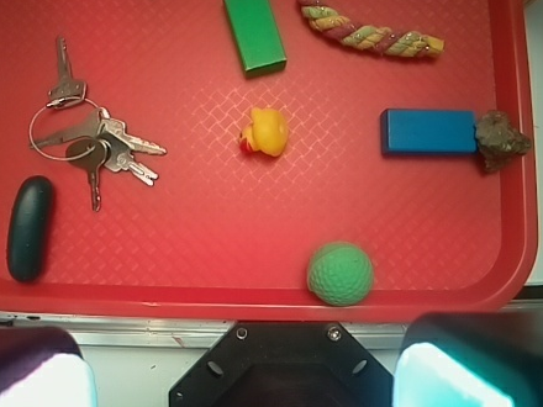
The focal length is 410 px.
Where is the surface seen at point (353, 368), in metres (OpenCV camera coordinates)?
(0.051, 0.102, 0.255)

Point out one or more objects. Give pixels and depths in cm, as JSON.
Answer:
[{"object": "red tray", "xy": [189, 237], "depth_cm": 28.6}, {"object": "blue block", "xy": [431, 133], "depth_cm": 28.9}, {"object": "green ball", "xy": [337, 274], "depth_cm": 26.3}, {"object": "dark oval case", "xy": [31, 227], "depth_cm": 25.7}, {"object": "yellow duck", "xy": [264, 133], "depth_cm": 26.8}, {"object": "green block", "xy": [254, 26], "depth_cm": 28.7}]

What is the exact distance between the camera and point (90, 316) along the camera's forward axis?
0.892 ft

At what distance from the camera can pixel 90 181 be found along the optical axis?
0.922ft

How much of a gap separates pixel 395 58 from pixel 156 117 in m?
0.18

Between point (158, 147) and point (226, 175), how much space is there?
53 mm

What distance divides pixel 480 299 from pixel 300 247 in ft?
0.41

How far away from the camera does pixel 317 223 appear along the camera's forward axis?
0.969 feet

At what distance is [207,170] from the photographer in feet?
0.95

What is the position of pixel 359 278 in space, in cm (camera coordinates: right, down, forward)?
(5.6, 4.8, 26.5)

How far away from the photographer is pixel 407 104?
304 mm

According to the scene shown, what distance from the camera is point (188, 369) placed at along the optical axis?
0.27 m

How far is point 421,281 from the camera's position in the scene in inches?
11.69

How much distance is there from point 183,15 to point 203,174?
4.77 inches

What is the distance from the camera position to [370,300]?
0.28 meters
